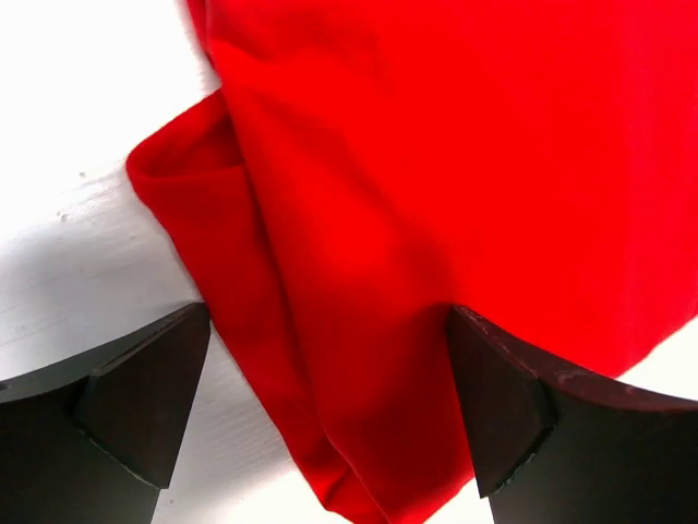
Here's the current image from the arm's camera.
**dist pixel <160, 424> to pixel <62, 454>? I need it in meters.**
It comes to 0.04 meters.

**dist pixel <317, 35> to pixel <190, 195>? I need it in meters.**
It comes to 0.06 meters.

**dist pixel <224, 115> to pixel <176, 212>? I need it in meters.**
It comes to 0.03 meters.

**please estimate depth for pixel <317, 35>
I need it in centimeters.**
12 centimeters.

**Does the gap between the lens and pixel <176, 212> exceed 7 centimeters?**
Yes

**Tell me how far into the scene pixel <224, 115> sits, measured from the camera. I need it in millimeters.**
129 millimeters, roughly.

